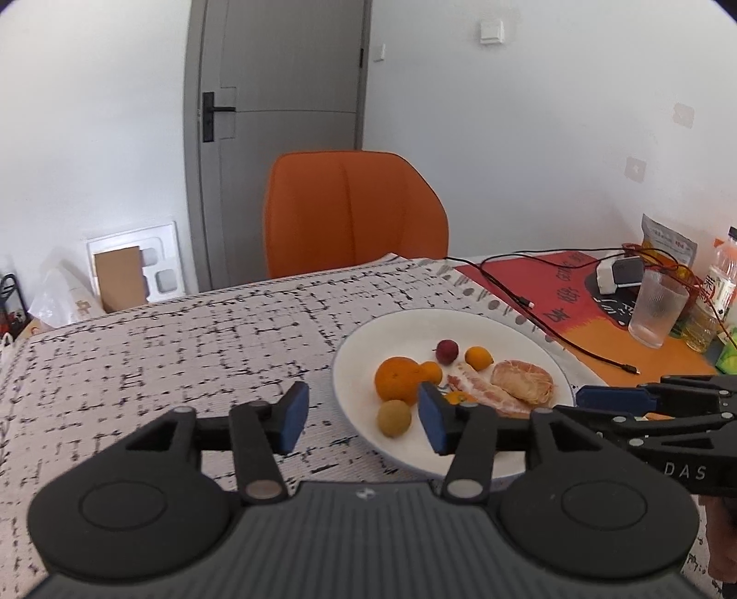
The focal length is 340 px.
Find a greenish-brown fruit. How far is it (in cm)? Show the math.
Location: (394, 417)
Endpoints: (376, 419), (412, 419)
Apparent size = 412 - 376 = 36 px
Real size ≈ 2.7 cm
Depth = focal length * real size / apparent size = 340 * 2.7 / 36 = 25.5 cm
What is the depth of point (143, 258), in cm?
135.4
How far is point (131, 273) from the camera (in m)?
1.320
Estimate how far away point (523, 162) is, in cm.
88.7
